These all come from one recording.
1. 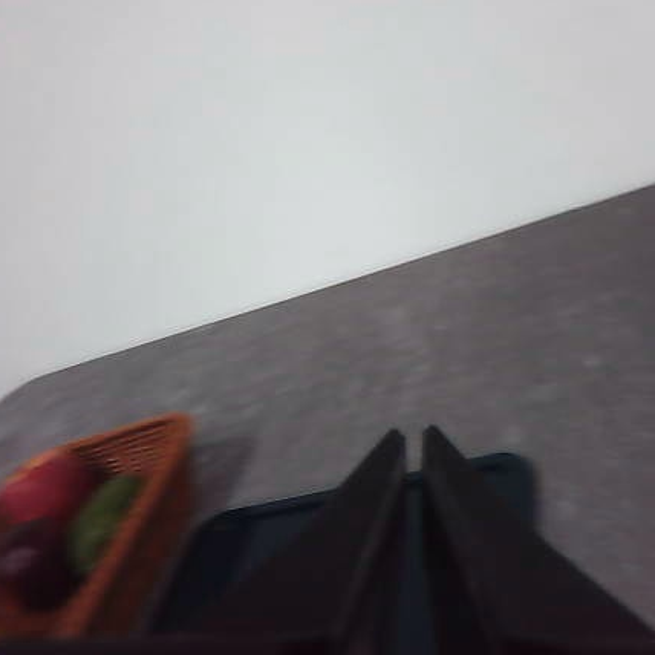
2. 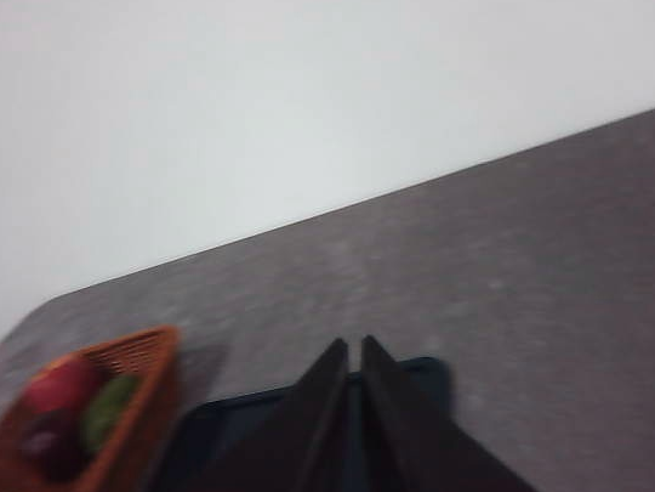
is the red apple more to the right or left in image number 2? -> left
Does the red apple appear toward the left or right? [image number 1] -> left
